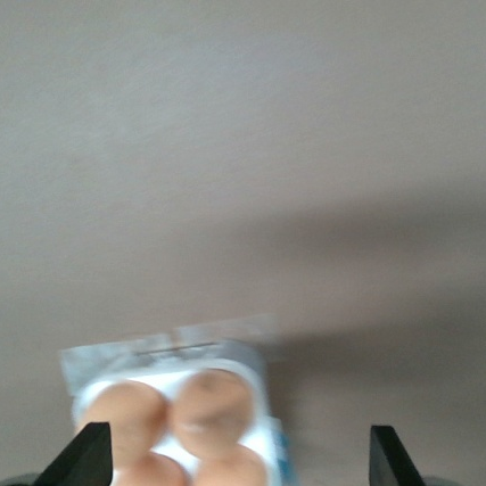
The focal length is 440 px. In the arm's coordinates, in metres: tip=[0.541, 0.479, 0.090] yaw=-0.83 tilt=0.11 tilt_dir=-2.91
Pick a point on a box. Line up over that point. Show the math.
Box: pixel (180, 450)
Going straight down, the gripper lands at: (261, 343)
Error right in the image: about -0.041 m
Error up in the image: about -0.045 m
Image right, in the arm's axes = (cos(yaw), sin(yaw)) = (cos(-0.83), sin(-0.83)) = (0.675, -0.738)
Image up, in the arm's axes = (-sin(yaw), cos(yaw)) = (0.738, 0.675)
Move = error right * image right + error up * image up = -0.041 * (0.675, -0.738) + (-0.045) * (0.738, 0.675) = (-0.061, 0.000) m
New position = tip + move = (0.541, 0.479) + (-0.061, 0.000) = (0.480, 0.479) m
Length of the move = sqrt((-0.061)^2 + 0.000^2) = 0.061 m
Lined up before moving (within 0.02 m)? 0.061 >= 0.02, so no
